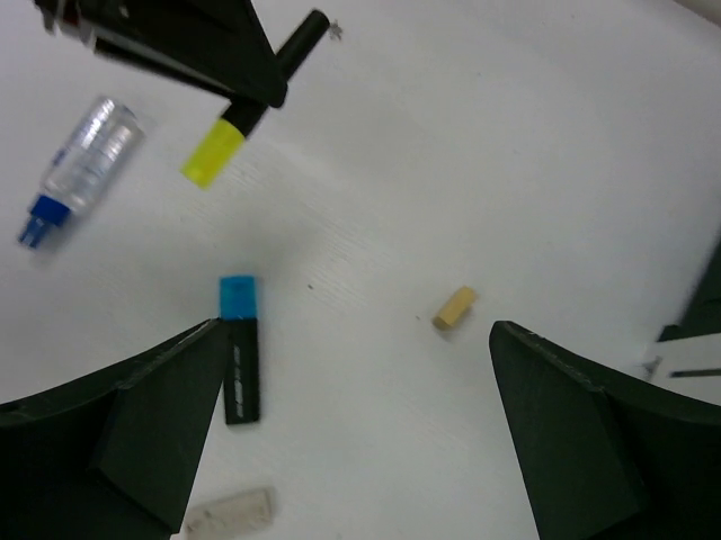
Q1. Is the beige eraser at x=462, y=300 beyond where the jaws end up after a 0.3 metres advance along their pointing direction?
(1) Yes
(2) No
A1. (2) No

Q2. State the lateral offset of the whitish eraser at x=246, y=512 with respect to the gripper tips.
(1) right by 0.072 metres
(2) left by 0.072 metres
A2. (2) left by 0.072 metres

Q3. In this wrist-cam shot, is the blue cap at x=49, y=213 on the left or the right side of the fingers?
(1) left
(2) right
A3. (1) left

Q4. With 0.07 metres more along my pointing direction, would I still be short of the blue cap at x=49, y=213?
(1) Yes
(2) No
A4. (1) Yes

Q5. I need to line up with the beige eraser at x=462, y=300. How far sideways?
(1) right by 0.077 metres
(2) left by 0.077 metres
A5. (1) right by 0.077 metres

